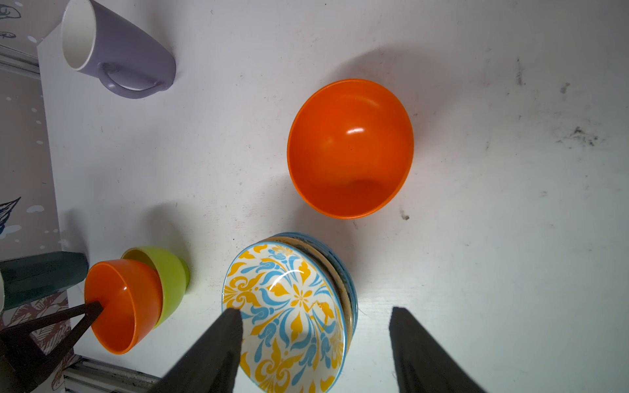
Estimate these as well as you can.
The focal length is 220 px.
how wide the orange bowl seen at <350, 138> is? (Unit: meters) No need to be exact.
0.11 m.

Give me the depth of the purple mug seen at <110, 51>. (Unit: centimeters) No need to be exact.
26 cm.

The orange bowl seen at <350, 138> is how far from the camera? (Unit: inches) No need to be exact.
9 in.

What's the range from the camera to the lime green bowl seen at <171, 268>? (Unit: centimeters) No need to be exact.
31 cm.

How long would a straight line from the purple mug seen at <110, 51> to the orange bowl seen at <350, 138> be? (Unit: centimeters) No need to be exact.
30 cm.

